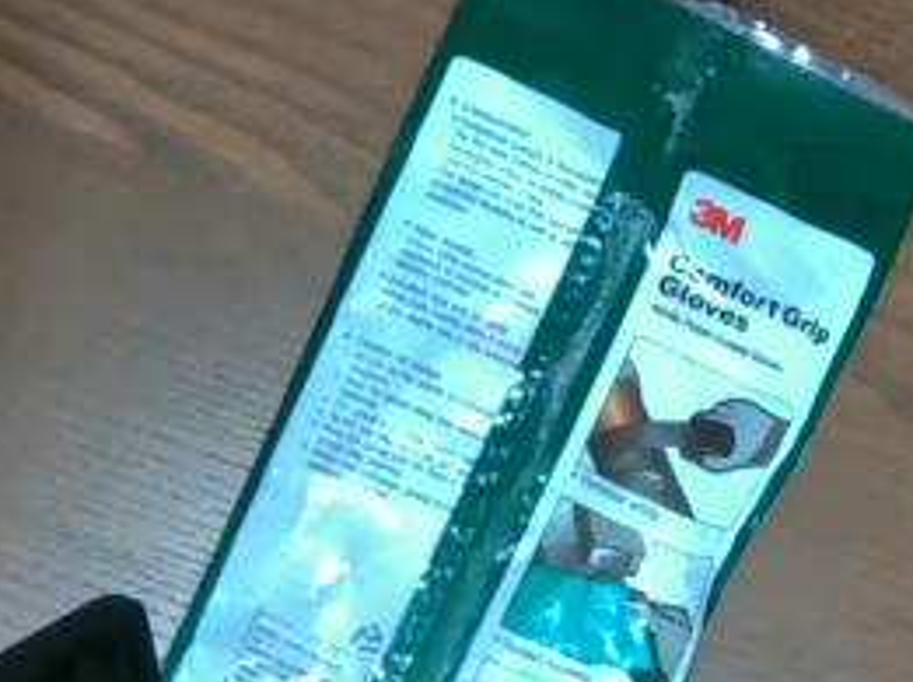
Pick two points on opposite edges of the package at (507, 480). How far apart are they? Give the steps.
Real size ≈ 12.9 cm
Endpoints: (292, 385), (727, 577)
Size in pixels = sqrt((727 - 292)^2 + (577 - 385)^2) = 475 px
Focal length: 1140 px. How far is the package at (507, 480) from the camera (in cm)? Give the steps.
Depth = focal length * real size / size in pixels = 1140 * 12.9 / 475 = 31.0 cm
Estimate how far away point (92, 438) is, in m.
0.31
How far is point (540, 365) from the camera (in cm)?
30.6
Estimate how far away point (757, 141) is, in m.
0.31
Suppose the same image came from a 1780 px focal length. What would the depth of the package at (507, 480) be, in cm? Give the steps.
Depth = focal length * real size / size in pixels = 1780 * 12.9 / 475 = 48.3 cm
